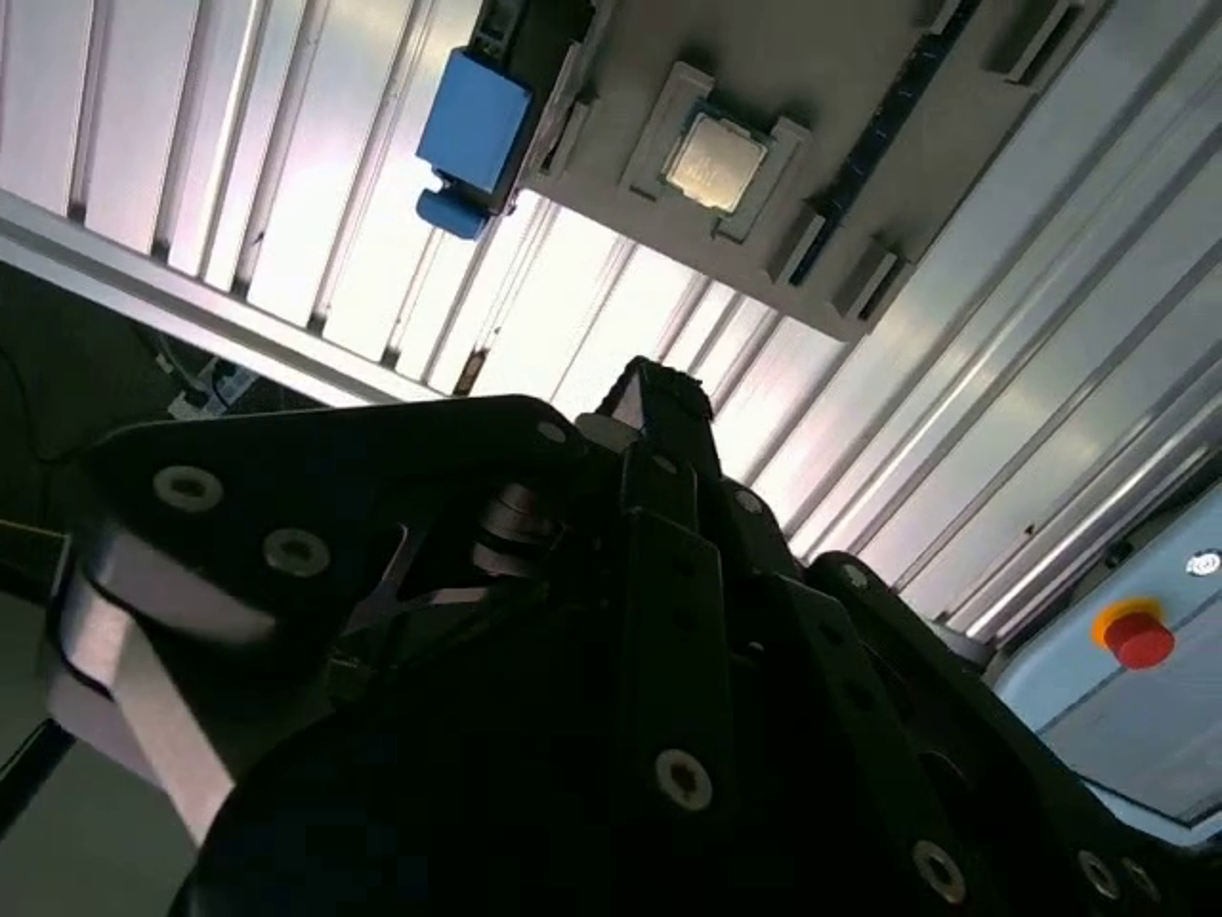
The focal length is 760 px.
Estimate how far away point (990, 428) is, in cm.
39.6
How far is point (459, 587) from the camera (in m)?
0.111
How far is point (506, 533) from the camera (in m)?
0.110
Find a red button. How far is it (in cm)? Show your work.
Location: (1138, 639)
Endpoints: (1125, 618), (1157, 663)
Span in the image = √((1157 − 1125)² + (663 − 618)²) = 55 px
True span ≈ 2.9 cm
Distance = focal length × true span / span in the image = 760 × 2.9 / 55 = 40.1 cm
